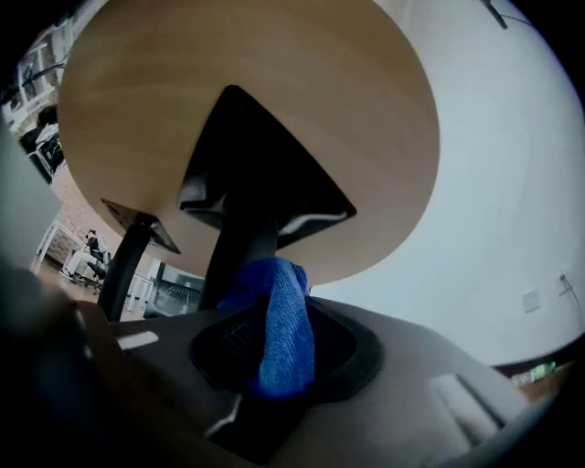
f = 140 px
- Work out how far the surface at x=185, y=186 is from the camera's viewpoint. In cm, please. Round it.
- about 18 cm
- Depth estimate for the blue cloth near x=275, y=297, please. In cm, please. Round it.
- about 9 cm
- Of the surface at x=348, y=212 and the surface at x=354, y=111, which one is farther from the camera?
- the surface at x=348, y=212
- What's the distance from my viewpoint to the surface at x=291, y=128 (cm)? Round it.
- about 12 cm
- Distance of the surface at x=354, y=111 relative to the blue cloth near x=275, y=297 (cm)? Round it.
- about 17 cm
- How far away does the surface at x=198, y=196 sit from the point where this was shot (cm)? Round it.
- about 19 cm
